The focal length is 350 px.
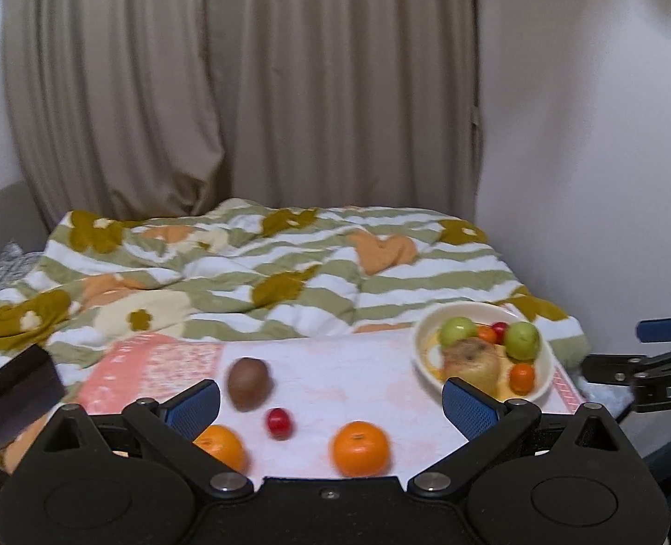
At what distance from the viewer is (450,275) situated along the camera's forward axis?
3.140 ft

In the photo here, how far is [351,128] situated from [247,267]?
2.528 feet

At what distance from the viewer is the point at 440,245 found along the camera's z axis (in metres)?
1.123

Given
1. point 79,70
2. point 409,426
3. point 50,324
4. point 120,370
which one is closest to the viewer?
point 409,426

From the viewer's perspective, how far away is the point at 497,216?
1.284 metres

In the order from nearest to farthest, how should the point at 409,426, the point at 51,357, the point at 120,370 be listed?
the point at 409,426 < the point at 120,370 < the point at 51,357

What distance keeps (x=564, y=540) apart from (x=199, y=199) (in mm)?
1542

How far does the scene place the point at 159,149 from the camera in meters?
1.260

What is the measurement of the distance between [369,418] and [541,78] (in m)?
1.138

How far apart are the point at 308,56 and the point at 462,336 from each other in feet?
4.242

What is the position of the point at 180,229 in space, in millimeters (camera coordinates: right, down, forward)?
(-565, -167, 1171)

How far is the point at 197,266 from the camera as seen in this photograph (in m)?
1.003

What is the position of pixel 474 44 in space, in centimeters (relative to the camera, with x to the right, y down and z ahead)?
(58.5, -98.6, 115.2)

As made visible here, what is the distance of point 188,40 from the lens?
1031 millimetres

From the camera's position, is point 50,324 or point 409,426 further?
point 50,324

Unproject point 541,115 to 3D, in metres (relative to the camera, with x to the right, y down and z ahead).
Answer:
(0.670, -0.532, 0.904)

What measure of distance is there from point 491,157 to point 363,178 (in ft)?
1.892

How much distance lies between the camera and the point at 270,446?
13.00 inches

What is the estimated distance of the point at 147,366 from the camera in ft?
1.399

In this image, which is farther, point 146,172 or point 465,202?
point 465,202

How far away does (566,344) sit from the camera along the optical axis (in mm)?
585

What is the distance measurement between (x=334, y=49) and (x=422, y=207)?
0.850 metres

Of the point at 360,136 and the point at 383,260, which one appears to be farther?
the point at 360,136
